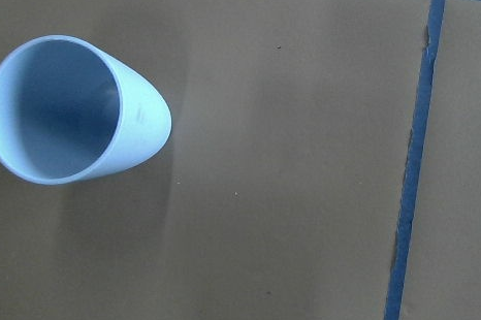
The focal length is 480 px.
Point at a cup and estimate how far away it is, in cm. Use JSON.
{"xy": [72, 115], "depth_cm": 33.2}
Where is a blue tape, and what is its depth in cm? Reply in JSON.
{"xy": [419, 127], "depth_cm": 34.1}
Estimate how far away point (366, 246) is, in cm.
33.6
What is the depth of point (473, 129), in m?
0.34
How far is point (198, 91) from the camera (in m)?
0.35
